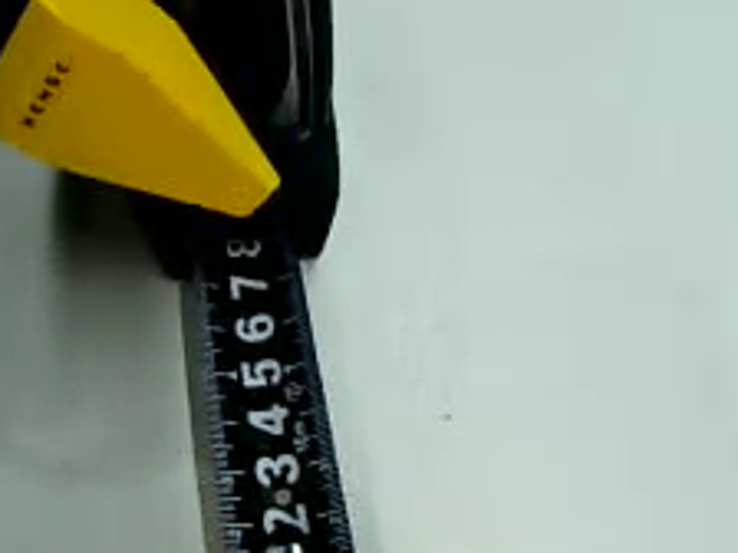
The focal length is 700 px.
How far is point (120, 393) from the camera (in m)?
0.15
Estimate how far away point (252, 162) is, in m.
0.12
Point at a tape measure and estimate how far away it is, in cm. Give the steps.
Pixel: (265, 436)
Opposite edges: (198, 449), (328, 424)
Apparent size = sqrt((328 - 198)^2 + (449 - 424)^2) = 132 px
True size ≈ 2.4 cm
Distance from the camera = focal length * true size / apparent size = 700 * 2.4 / 132 = 12.7 cm
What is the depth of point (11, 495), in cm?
13.4
